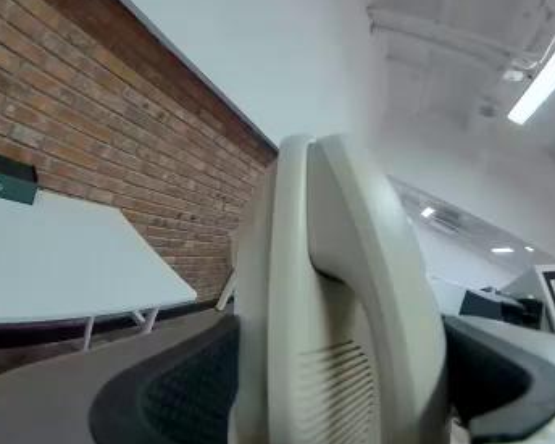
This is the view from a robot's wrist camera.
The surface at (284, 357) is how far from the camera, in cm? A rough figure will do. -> 9 cm, roughly.
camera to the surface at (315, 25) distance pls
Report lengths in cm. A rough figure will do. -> Depth: 118 cm.
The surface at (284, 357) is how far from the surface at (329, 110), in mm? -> 2070 mm
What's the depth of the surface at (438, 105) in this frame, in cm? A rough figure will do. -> 246 cm.
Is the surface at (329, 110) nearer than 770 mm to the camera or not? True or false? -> False.
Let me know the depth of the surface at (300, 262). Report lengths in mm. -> Roughly 94 mm.
